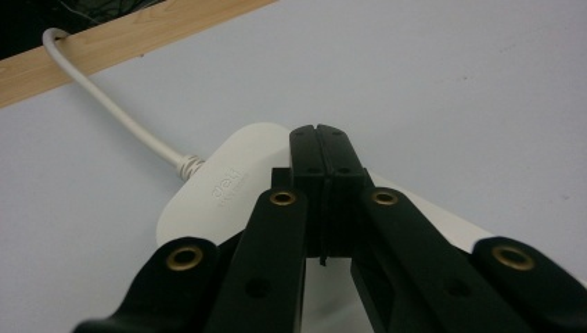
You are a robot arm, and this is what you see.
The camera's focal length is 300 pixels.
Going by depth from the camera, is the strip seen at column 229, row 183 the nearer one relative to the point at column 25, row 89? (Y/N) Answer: Y
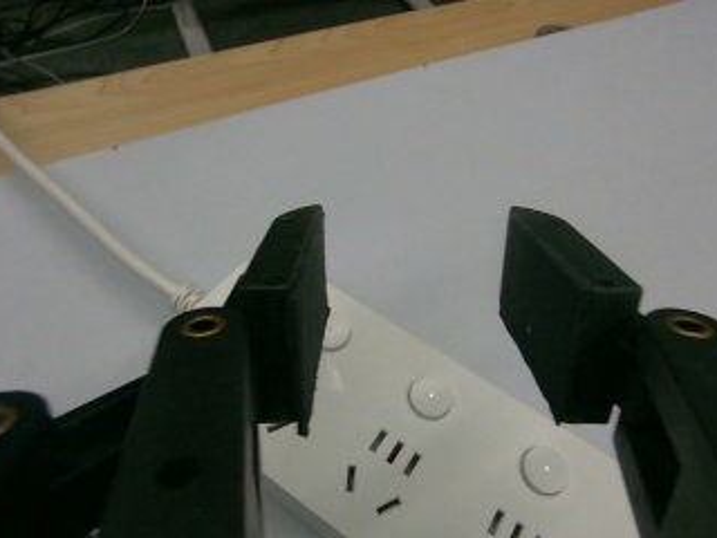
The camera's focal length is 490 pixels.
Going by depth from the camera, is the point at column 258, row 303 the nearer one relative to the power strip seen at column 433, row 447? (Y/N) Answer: Y
